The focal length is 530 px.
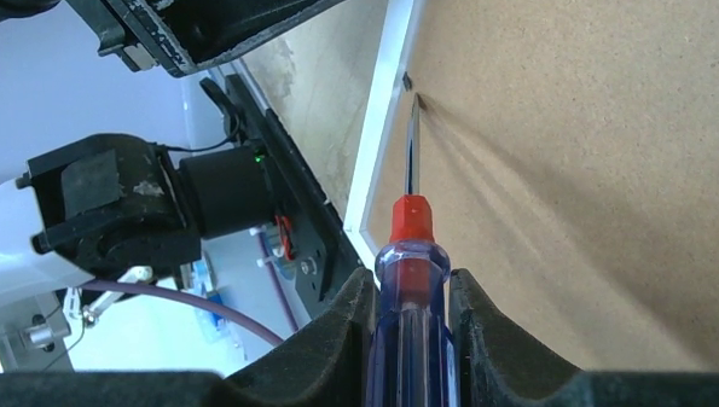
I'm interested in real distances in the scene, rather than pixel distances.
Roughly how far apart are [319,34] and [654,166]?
0.704 ft

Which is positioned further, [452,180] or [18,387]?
[452,180]

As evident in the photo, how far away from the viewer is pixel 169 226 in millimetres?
352

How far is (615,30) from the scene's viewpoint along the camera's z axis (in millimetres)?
124

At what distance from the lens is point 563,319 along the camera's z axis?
166 mm

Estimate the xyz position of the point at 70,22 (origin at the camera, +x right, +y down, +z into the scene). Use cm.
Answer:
(-28.8, -18.2, 56.9)

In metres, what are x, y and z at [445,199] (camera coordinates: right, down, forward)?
(0.036, -0.001, 0.214)

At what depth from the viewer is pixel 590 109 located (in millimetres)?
136

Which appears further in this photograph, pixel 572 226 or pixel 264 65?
pixel 264 65

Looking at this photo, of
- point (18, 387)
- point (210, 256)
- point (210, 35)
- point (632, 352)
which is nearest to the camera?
point (18, 387)

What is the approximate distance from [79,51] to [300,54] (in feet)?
1.230

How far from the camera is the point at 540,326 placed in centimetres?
17.7

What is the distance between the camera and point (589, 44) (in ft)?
0.432

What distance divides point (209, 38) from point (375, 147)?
0.107 m

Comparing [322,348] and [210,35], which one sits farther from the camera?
[210,35]

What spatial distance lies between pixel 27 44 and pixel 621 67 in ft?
1.972

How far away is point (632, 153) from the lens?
0.417ft

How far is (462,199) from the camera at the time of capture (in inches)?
7.98

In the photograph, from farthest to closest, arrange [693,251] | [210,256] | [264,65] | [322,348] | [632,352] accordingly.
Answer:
[210,256] > [264,65] > [632,352] > [693,251] > [322,348]

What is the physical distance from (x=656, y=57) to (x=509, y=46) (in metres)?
0.052

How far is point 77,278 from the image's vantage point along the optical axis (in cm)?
35.1

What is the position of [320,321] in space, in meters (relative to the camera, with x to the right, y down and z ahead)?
(-0.007, 0.023, 0.103)
